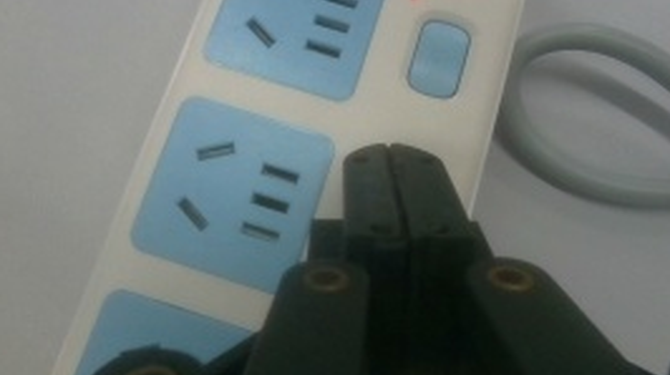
If a tool sweeps the blue switch rightward in the camera image, does the blue switch get closer to the white power strip?
1) yes
2) no
2)
In a pixel editor, which arrow, left or right, would you hold to drag a marker placed on the blue switch over to the white power strip?
1) right
2) left
2)
